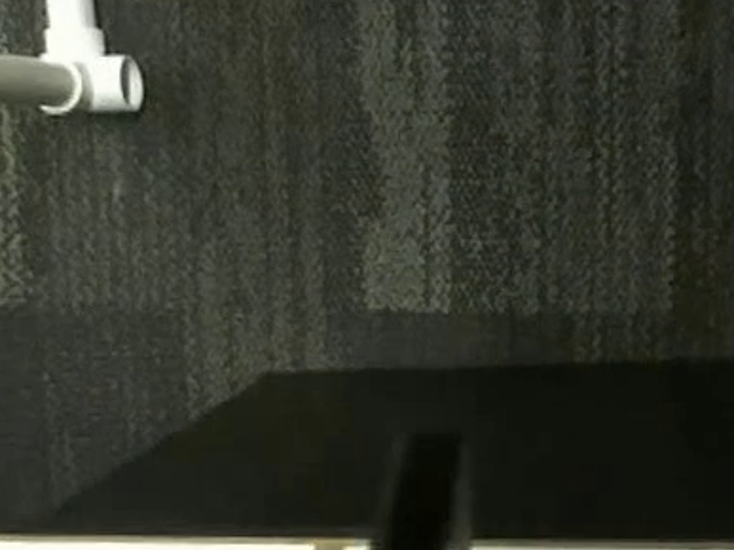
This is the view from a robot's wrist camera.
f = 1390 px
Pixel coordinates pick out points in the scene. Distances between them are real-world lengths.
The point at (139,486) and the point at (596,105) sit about 51.1 centimeters from each other.
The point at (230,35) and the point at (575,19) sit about 27.6 centimeters from each other.
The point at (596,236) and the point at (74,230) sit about 43.0 centimeters from each other.
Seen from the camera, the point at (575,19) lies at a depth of 111.5 centimeters.
